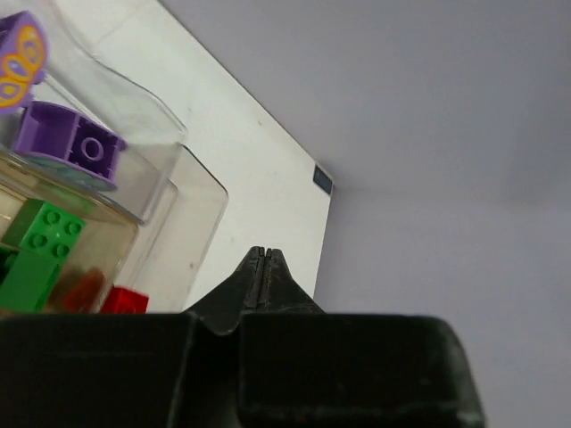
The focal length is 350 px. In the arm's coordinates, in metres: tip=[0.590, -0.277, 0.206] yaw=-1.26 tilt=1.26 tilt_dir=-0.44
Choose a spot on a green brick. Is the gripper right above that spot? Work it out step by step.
Green brick: pixel (42, 229)
Going straight down, the gripper lands at: (58, 233)
Gap right in the image ≈ -0.007 m
Gap up in the image ≈ 0.003 m
Image right, in the arm's axes = (cos(yaw), sin(yaw)) = (cos(-1.26), sin(-1.26)) = (0.306, -0.952)
Image up, in the arm's axes = (-sin(yaw), cos(yaw)) = (0.952, 0.306)
Move = gap right × image right + gap up × image up = -0.007 × (0.306, -0.952) + 0.003 × (0.952, 0.306) = (0.001, 0.008) m
Target = tip + move = (0.590, -0.277) + (0.001, 0.008) = (0.591, -0.269) m
Length of the move = √(0.001² + 0.008²) = 0.008 m
Lined up (within 0.02 m)? 0.008 < 0.02, so yes
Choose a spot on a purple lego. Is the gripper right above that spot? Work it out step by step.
Purple lego: pixel (58, 138)
Going straight down, the gripper lands at: (58, 233)
Gap right in the image ≈ -0.009 m
Gap up in the image ≈ 0.055 m
Image right, in the arm's axes = (cos(yaw), sin(yaw)) = (cos(-1.26), sin(-1.26)) = (0.306, -0.952)
Image up, in the arm's axes = (-sin(yaw), cos(yaw)) = (0.952, 0.306)
Move = gap right × image right + gap up × image up = -0.009 × (0.306, -0.952) + 0.055 × (0.952, 0.306) = (0.050, 0.025) m
Target = tip + move = (0.590, -0.277) + (0.050, 0.025) = (0.640, -0.252) m
Length of the move = √(0.050² + 0.025²) = 0.056 m
Lined up (within 0.02 m)? 0.056 ≥ 0.02, so no
